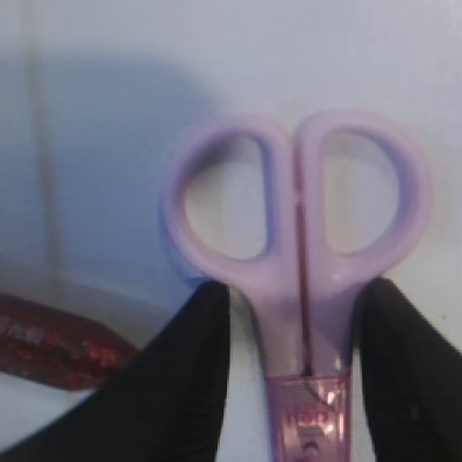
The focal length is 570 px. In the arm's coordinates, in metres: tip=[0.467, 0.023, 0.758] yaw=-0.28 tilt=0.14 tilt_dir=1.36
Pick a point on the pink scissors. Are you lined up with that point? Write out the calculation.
Pink scissors: at (296, 224)
Where the gripper would land: (294, 319)
Error right in the picture ≈ 0.000 m
Error up in the picture ≈ 0.023 m
Picture right, in the arm's axes = (cos(yaw), sin(yaw)) = (cos(-0.28), sin(-0.28)) = (0.961, -0.276)
Picture up, in the arm's axes = (-sin(yaw), cos(yaw)) = (0.276, 0.961)
Move = error right * picture right + error up * picture up = 0.000 * (0.961, -0.276) + 0.023 * (0.276, 0.961) = (0.006, 0.022) m
Goal = tip + move = (0.467, 0.023) + (0.006, 0.022) = (0.473, 0.045) m
Length of the move = sqrt(0.006^2 + 0.022^2) = 0.023 m
Lined up (within 0.02 m)? 0.023 >= 0.02, so no
